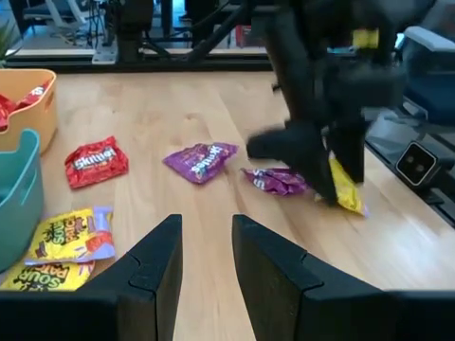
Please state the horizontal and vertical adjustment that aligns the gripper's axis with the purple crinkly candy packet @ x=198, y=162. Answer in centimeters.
0.6 right, 6.9 down

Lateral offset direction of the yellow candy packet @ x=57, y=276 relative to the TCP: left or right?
left

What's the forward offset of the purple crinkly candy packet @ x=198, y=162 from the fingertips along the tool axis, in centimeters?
29.0

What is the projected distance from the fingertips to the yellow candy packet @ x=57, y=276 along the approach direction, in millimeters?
118

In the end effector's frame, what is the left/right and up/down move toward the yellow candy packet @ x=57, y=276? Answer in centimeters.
12.0 left, 11.5 down

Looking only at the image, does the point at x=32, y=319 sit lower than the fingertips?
yes

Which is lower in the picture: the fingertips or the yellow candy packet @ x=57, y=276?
the yellow candy packet @ x=57, y=276

